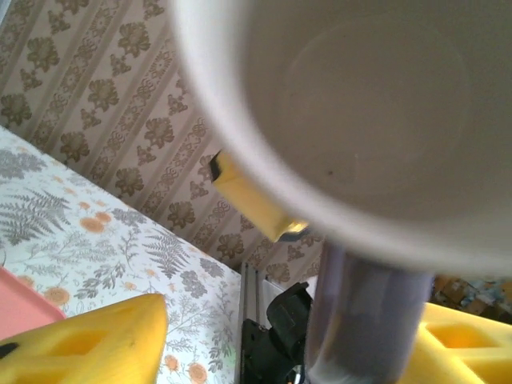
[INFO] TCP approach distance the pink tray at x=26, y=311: 0.17 meters
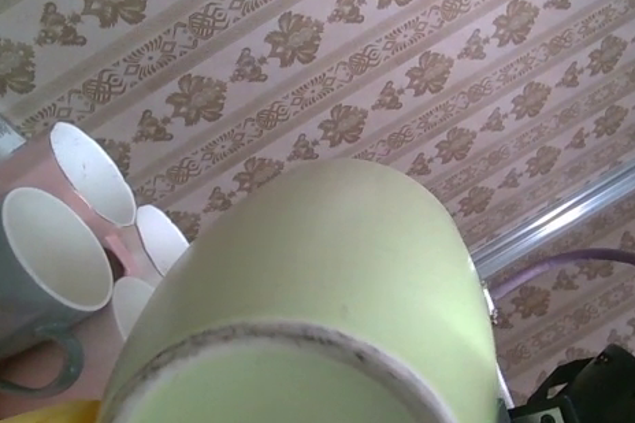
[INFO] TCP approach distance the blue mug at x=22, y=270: 0.16 meters
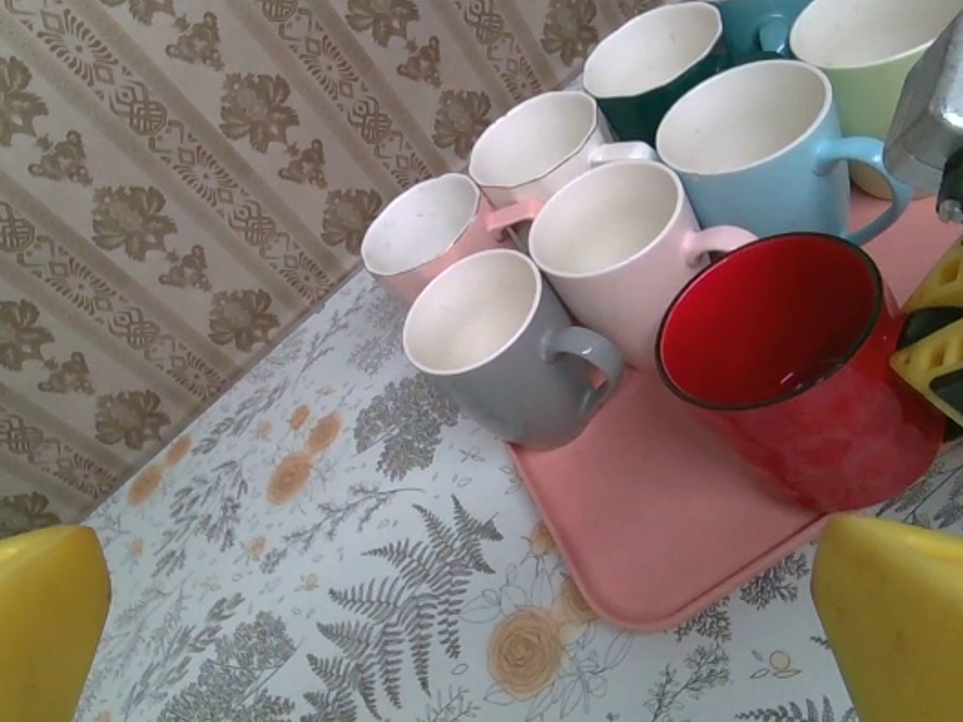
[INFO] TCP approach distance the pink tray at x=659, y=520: 0.19 meters
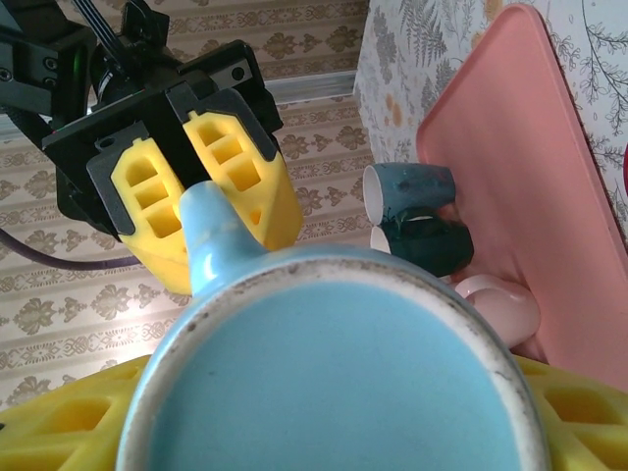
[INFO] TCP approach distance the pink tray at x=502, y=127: 0.32 meters
